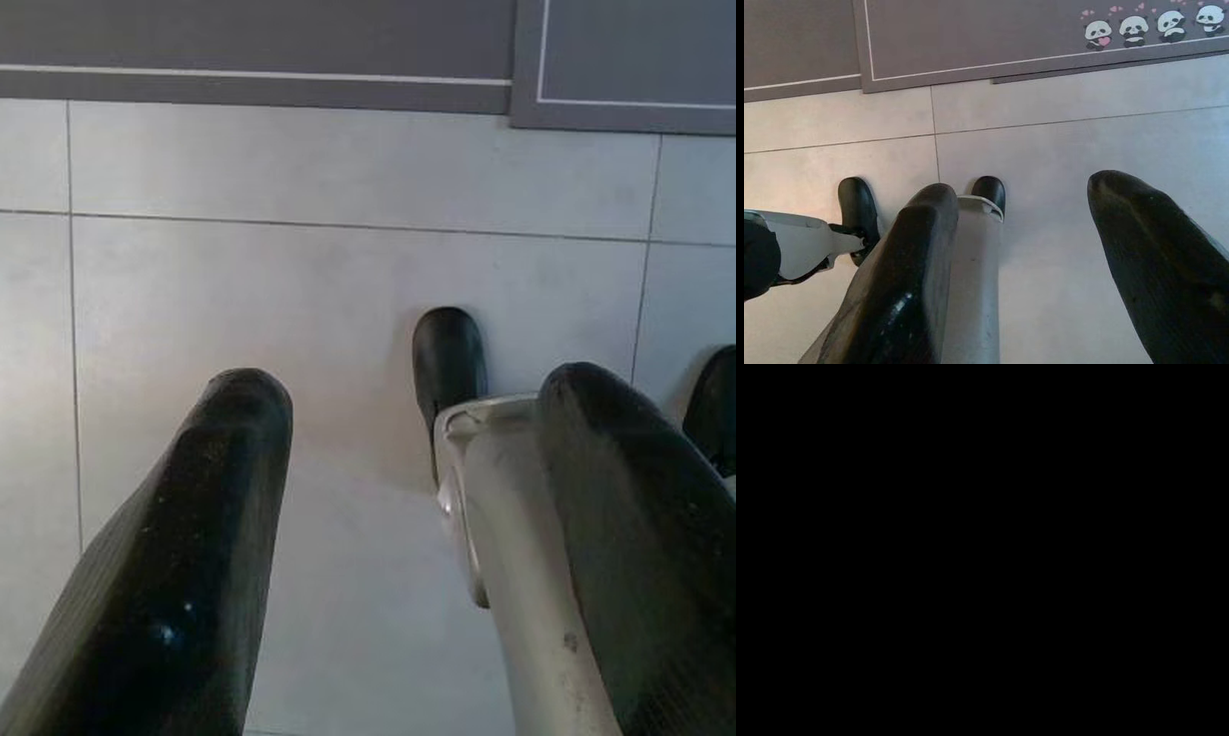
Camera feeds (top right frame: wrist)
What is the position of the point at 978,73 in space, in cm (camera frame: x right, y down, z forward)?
(-1.5, -20.0, 60.4)

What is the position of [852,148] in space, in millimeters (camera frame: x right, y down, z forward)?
(-285, -54, 641)

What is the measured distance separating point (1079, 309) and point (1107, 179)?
1.965 ft

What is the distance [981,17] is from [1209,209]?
57.6 centimetres

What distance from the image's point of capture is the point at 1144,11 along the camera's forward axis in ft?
1.826

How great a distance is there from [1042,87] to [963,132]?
0.594 ft

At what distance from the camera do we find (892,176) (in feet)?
2.089

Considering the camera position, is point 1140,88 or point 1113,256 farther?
point 1140,88

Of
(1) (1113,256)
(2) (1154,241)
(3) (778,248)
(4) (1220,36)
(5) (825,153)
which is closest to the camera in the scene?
(2) (1154,241)

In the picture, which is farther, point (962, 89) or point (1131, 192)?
point (962, 89)

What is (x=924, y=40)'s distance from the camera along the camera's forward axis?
0.607 meters

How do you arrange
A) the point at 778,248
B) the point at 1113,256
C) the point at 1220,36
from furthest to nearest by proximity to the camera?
1. the point at 1220,36
2. the point at 778,248
3. the point at 1113,256

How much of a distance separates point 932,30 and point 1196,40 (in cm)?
49.8

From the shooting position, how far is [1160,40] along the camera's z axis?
1.830 feet

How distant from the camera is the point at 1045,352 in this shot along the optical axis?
2.026ft

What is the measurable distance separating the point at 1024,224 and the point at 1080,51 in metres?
0.352

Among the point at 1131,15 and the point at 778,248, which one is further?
the point at 1131,15

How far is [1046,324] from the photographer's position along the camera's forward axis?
0.613m

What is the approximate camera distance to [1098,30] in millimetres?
569

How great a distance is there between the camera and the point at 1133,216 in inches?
2.84

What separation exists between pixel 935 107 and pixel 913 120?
53 millimetres

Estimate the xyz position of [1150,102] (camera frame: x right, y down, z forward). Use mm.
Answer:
(314, -135, 572)

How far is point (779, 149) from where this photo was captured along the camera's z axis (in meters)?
0.657
